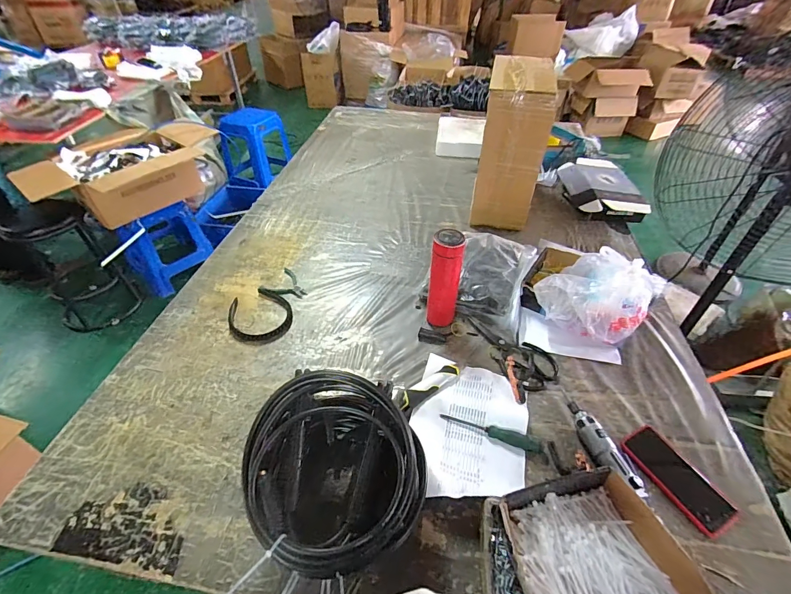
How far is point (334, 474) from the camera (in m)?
0.494
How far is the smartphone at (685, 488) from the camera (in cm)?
65.1
